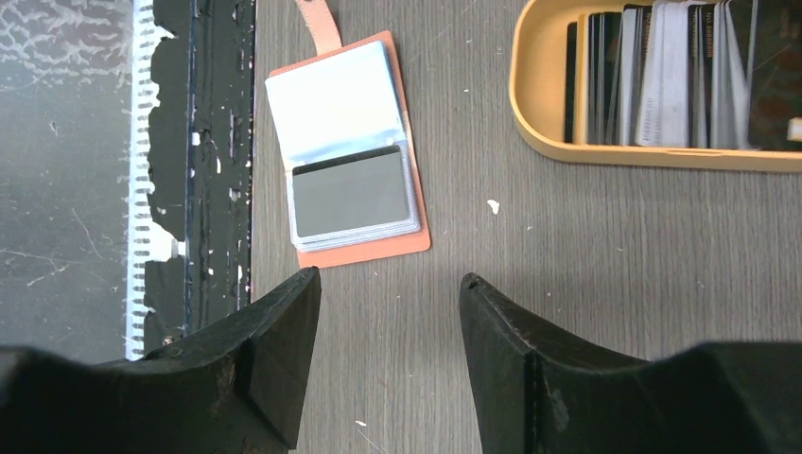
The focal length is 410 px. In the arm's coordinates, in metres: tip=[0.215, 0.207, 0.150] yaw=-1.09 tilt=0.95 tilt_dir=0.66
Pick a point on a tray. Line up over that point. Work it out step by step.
Tray: at (527, 80)
Going straight down, the gripper lands at: (440, 268)
Offset right in the image ≈ 0.059 m
Offset up in the image ≈ 0.120 m
Image right, in the arm's axes = (cos(yaw), sin(yaw)) = (cos(-1.09), sin(-1.09)) = (0.462, -0.887)
Image up, in the arm's axes = (-sin(yaw), cos(yaw)) = (0.887, 0.462)
Move = offset right * image right + offset up * image up = 0.059 * (0.462, -0.887) + 0.120 * (0.887, 0.462) = (0.134, 0.003) m
New position = tip + move = (0.215, 0.207) + (0.134, 0.003) = (0.349, 0.210) m
Distance to move = sqrt(0.134^2 + 0.003^2) = 0.134 m
Lined up already (within 0.02 m)? 0.134 >= 0.02, so no
